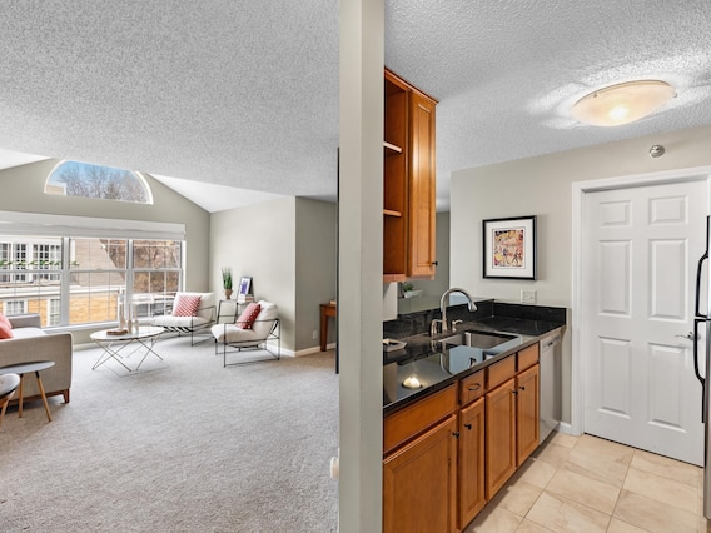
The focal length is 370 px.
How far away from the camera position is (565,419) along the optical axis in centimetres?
298

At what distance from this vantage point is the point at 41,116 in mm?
2483

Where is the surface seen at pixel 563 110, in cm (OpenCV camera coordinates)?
(129, -96, 226)

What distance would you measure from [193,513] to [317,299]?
3.80 metres

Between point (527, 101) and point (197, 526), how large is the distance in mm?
2979

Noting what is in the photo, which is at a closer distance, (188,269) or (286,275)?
(286,275)

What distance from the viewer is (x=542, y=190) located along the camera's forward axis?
10.2 ft

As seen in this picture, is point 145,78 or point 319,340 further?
point 319,340

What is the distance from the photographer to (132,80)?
201 centimetres

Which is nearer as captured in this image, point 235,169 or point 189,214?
point 235,169

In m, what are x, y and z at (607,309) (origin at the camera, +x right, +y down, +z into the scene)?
(2.00, 0.34, 2.89)

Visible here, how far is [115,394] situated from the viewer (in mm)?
3837

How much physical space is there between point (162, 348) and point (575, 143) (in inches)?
238

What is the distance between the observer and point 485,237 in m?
3.45

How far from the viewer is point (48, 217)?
5.59 meters

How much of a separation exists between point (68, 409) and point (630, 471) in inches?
183

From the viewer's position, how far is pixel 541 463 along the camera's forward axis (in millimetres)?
2526

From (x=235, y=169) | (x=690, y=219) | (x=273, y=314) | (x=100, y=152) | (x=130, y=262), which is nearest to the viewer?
(x=690, y=219)

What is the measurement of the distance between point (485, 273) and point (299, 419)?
7.06ft

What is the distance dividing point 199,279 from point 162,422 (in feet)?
14.2

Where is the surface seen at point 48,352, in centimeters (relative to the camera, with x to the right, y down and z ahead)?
(-288, 80, 347)

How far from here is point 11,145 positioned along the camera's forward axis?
118 inches

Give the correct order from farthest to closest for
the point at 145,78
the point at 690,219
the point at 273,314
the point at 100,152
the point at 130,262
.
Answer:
1. the point at 130,262
2. the point at 273,314
3. the point at 100,152
4. the point at 690,219
5. the point at 145,78
